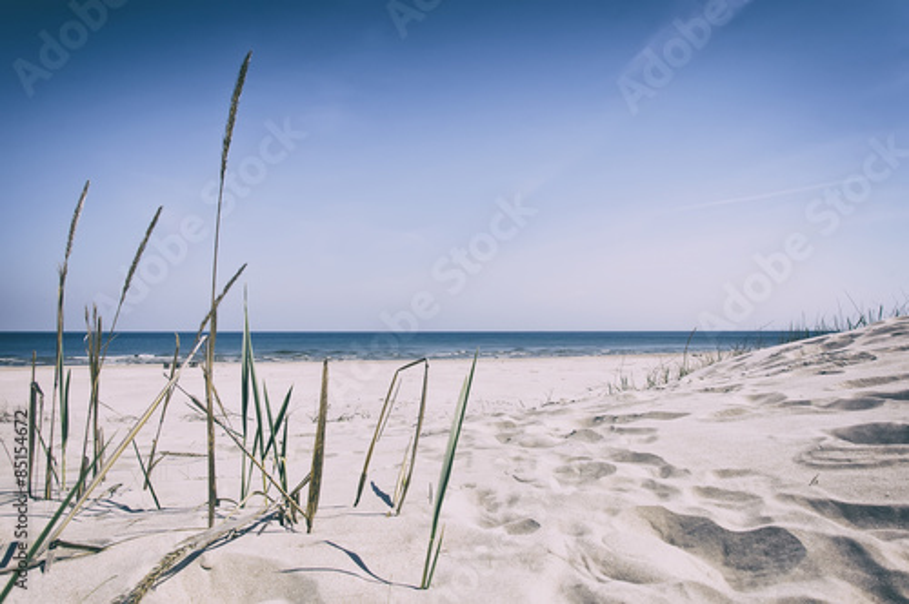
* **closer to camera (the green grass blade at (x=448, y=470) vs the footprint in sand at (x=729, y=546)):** the green grass blade
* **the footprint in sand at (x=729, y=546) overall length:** 31.4 cm
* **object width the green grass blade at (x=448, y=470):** 1.2 cm
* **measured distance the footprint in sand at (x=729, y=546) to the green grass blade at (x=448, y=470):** 62.0 cm
